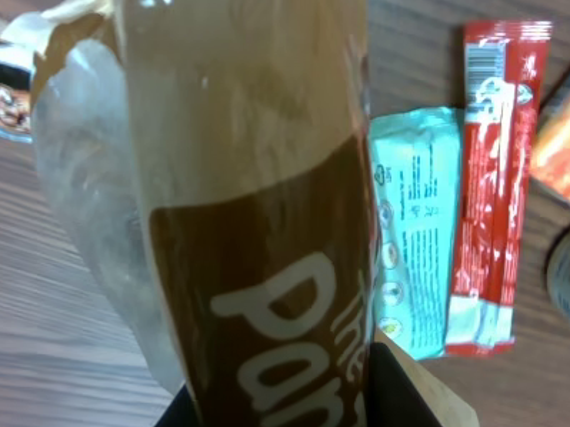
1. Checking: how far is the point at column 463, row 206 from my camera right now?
Approximately 207 millimeters
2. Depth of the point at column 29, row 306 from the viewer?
Approximately 253 millimeters
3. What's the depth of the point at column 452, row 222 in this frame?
Approximately 214 millimeters
